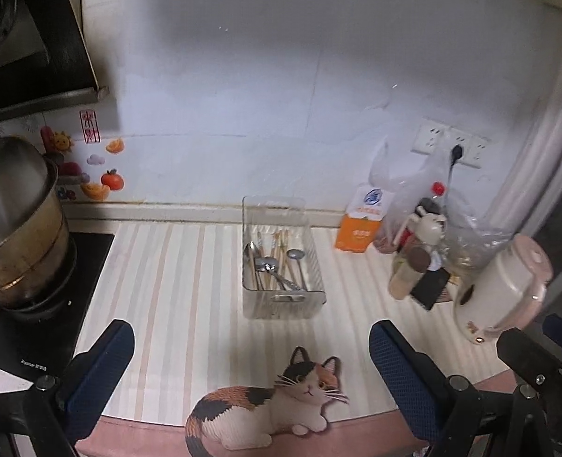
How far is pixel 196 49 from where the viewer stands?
430mm

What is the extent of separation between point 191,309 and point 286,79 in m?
0.477

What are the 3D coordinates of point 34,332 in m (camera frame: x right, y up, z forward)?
(-0.488, -0.207, 0.388)

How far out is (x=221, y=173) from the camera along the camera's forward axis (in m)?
0.628

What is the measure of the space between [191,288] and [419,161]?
0.607 meters

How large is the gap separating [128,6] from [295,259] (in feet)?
2.095

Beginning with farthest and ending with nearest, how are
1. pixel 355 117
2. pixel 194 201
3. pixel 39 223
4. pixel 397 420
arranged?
pixel 194 201
pixel 355 117
pixel 397 420
pixel 39 223

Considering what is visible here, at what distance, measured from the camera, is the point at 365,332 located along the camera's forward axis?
0.546 m

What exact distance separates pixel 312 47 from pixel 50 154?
0.635m

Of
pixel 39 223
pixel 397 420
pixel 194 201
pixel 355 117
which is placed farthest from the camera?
pixel 194 201

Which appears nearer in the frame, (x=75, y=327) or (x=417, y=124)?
(x=75, y=327)

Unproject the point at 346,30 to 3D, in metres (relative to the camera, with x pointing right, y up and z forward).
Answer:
(0.131, 0.364, 0.428)

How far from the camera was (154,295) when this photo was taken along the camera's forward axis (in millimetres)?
526

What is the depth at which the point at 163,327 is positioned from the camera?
480 millimetres

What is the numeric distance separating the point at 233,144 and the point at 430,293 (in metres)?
0.579

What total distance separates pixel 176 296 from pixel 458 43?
809mm

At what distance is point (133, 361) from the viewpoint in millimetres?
419

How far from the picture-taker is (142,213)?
66.0 cm

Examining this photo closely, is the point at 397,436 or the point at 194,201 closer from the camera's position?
the point at 397,436

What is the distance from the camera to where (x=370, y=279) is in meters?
0.650

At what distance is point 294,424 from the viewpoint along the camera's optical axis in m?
0.390

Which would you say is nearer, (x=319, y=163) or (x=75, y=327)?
(x=75, y=327)

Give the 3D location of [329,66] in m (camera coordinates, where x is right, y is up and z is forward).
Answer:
(0.100, 0.307, 0.479)
